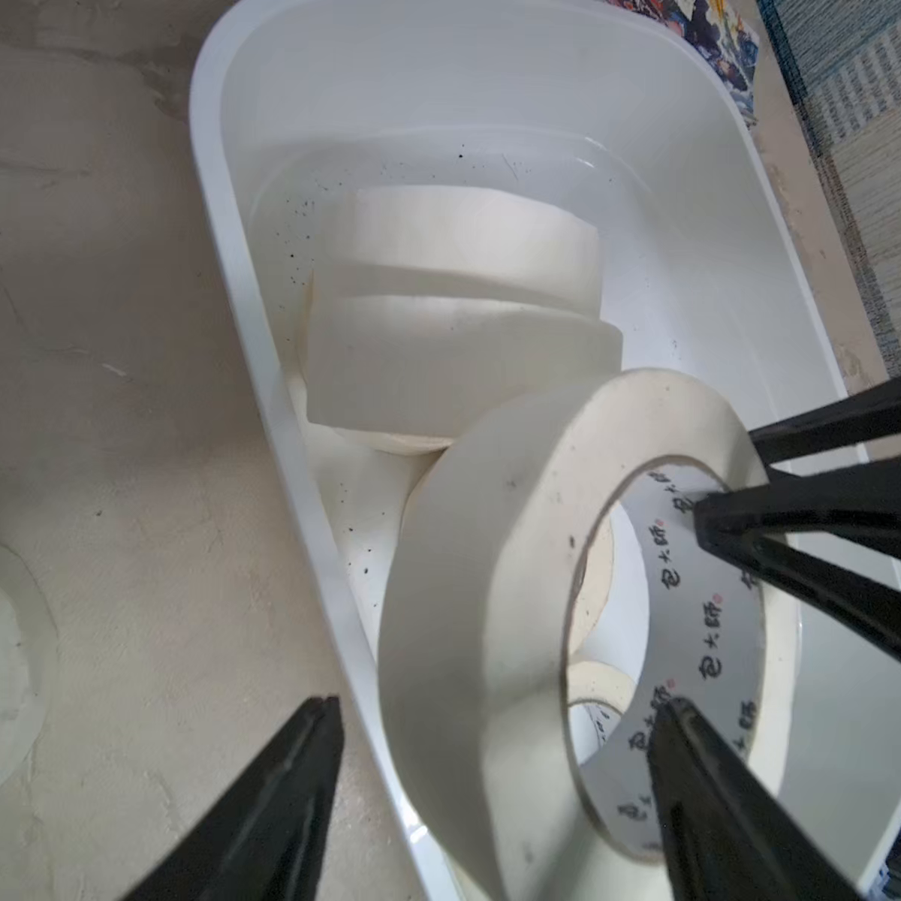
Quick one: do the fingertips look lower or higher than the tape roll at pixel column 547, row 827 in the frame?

higher

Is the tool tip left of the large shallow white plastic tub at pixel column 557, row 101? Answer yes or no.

yes

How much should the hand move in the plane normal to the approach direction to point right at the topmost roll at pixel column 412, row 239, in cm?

left: 2.9 centimetres and up: 6.8 centimetres

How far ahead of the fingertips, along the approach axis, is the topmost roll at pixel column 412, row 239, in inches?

approximately 4.2 inches

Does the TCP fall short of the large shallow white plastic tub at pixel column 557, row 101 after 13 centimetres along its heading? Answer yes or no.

yes

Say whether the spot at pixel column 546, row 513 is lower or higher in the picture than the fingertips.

higher

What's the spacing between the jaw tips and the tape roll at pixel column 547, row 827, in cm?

approximately 1.7 centimetres

